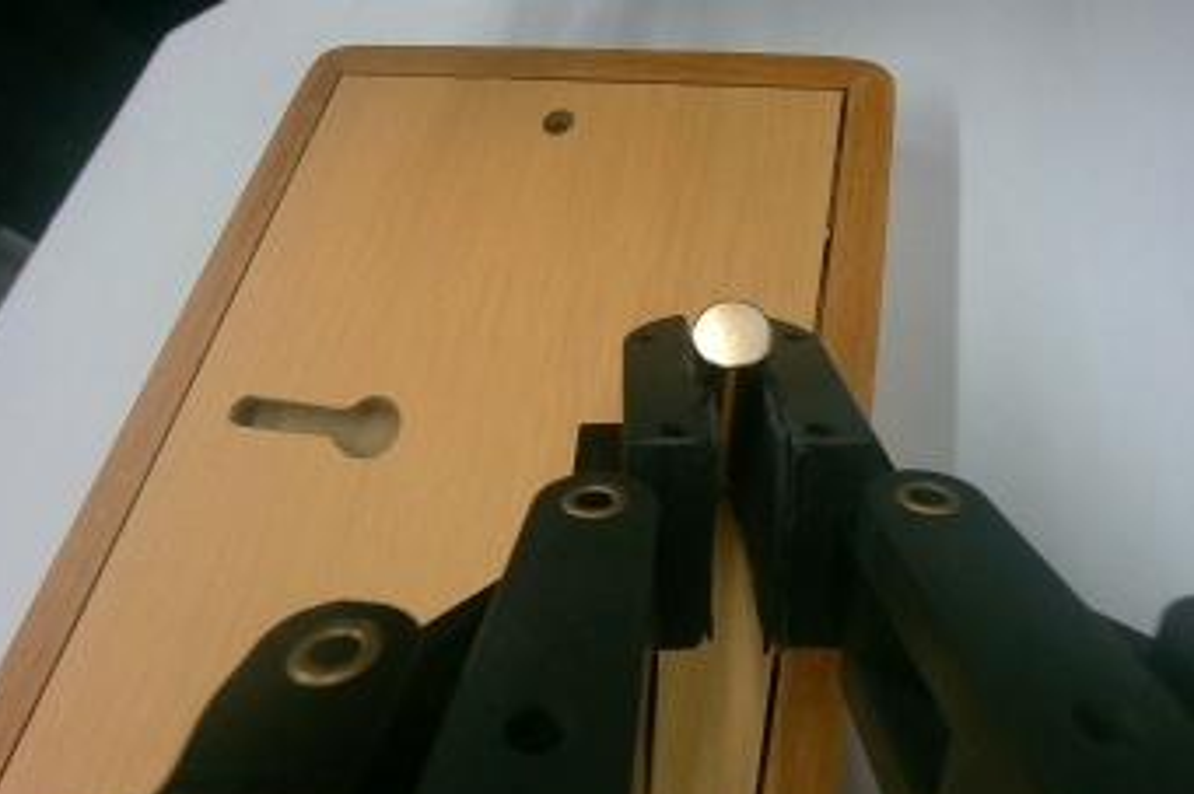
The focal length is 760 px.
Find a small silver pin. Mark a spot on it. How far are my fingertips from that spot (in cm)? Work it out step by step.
Where the fingertips would meet: pixel (699, 387), depth ~ 10.8 cm
Small silver pin: pixel (730, 330), depth ~ 10.0 cm
Forward = object depth - fingertip depth = 10.0 - 10.8 = -0.8 cm
Right of the fingertips ~ 0.4 cm
Down from the fingertips ~ -0.7 cm
Distance = sqrt(forward**2 + right**2 + down**2) = sqrt((-0.8)**2 + 0.4**2 + (-0.7)**2) = 1.1 cm
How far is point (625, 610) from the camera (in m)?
0.063
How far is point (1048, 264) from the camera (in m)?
0.133
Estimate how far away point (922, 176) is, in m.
0.154
